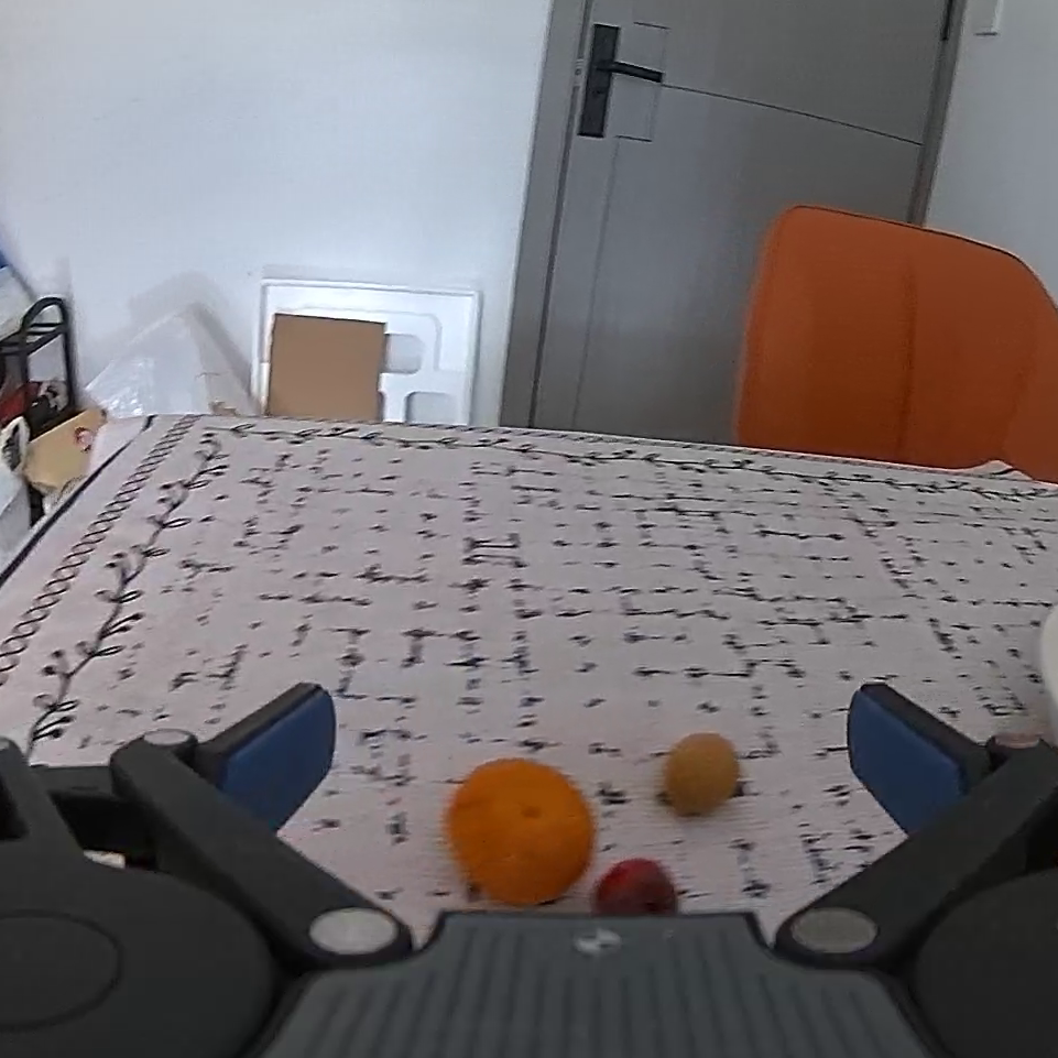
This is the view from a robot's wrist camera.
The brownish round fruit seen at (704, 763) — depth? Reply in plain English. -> The camera's distance to the brownish round fruit seen at (704, 763) comes out to 252mm.
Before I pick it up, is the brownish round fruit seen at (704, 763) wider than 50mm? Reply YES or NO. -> NO
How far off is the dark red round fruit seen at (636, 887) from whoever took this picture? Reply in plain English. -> From the lens, the dark red round fruit seen at (636, 887) is about 204mm away.
